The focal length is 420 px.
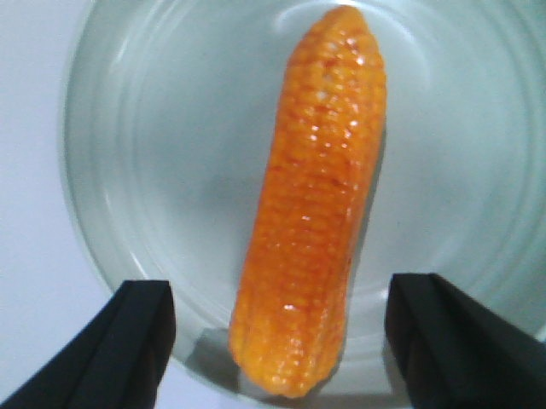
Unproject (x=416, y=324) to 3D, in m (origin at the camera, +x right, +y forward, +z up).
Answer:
(0.031, 0.090, -0.028)

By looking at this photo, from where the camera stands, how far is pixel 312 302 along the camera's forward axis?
0.135m

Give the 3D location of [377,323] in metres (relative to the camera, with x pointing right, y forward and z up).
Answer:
(0.043, 0.168, -0.051)

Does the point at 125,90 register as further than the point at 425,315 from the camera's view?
Yes

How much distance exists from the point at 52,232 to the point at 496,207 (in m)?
0.196

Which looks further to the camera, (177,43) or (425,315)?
(177,43)

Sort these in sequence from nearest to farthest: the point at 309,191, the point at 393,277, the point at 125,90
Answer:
the point at 393,277 → the point at 309,191 → the point at 125,90

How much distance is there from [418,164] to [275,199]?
6.2 cm

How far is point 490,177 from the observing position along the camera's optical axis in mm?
155

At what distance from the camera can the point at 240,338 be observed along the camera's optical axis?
14.1 cm

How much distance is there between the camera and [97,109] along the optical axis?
17.5 cm

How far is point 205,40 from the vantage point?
170 millimetres

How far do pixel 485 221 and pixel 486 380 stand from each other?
0.310ft

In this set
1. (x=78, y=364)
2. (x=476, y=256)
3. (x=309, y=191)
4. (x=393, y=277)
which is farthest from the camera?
(x=476, y=256)

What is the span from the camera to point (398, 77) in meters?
0.160

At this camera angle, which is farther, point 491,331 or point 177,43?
point 177,43

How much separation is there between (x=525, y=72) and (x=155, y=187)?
0.148 metres

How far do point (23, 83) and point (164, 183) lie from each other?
0.088 metres

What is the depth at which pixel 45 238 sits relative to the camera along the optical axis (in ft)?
0.680

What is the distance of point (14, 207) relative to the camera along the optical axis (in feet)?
0.687

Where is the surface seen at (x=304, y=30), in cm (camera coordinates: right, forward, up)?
(1.3, 16.4, 6.4)

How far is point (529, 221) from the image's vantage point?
148 mm

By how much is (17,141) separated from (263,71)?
0.127m
